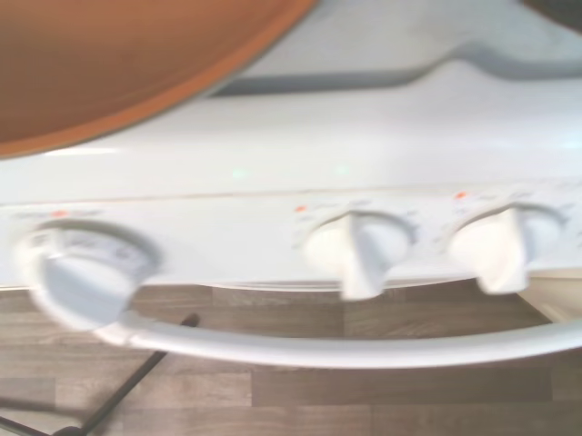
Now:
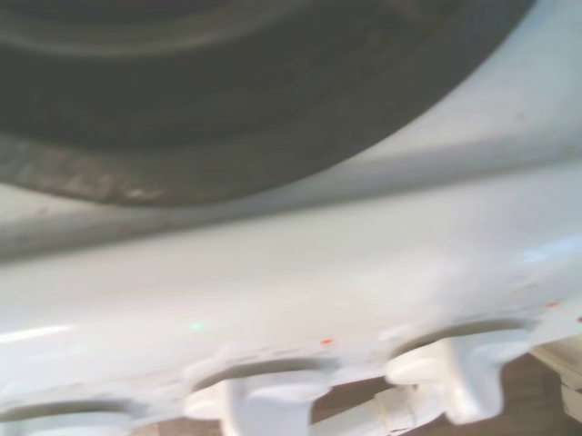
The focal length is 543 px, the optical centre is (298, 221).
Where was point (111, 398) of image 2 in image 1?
[567, 211]
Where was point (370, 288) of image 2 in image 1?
out of view
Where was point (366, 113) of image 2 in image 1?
out of view
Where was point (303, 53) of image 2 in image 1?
out of view
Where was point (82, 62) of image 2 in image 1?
out of view
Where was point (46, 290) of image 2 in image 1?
out of view
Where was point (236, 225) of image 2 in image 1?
out of view
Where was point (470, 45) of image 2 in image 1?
out of view
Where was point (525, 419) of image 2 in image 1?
out of view
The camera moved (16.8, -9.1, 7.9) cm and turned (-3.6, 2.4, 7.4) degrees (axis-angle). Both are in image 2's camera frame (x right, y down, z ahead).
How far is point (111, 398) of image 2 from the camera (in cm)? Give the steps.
In image 1: (567, 211)
Lens distortion: small
Without the rotation = (567, 211) rotated by (3.6, -2.4, -7.4) degrees = (535, 145)
Parallax in x = 535 − 111 = 424 px
Pixels from centre = 535 − 298 = 237 px
Depth = (focal length × move right − pixels from centre × move ahead) / parallax = (543 × 16.8 − 237 × 7.9) / 424 = (9122.4 − 1872.3) / 424 = 7250.1 / 424 = 17.1 cm
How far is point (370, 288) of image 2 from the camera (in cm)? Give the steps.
In image 1: out of view, so can't triangulate
Estimated depth ≈ 13.9 cm
